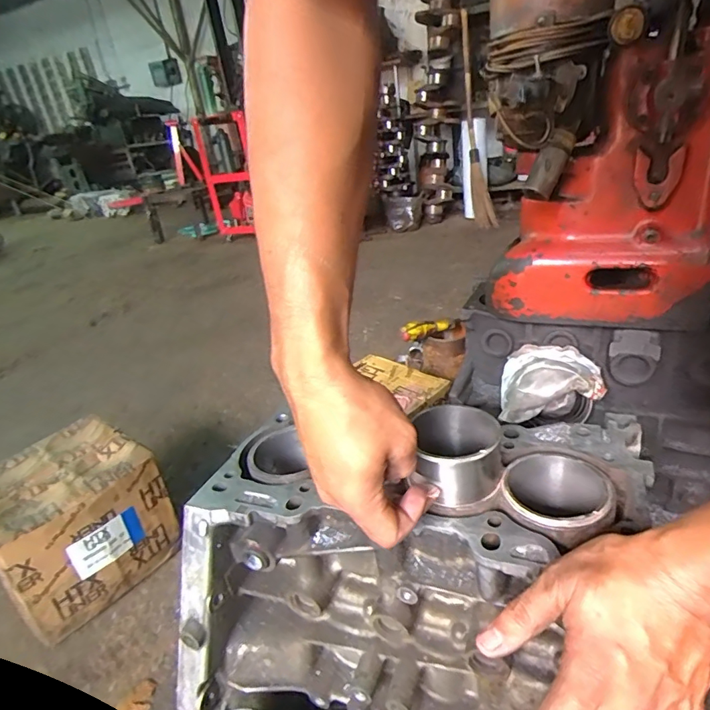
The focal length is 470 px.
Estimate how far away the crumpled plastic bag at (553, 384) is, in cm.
66.9
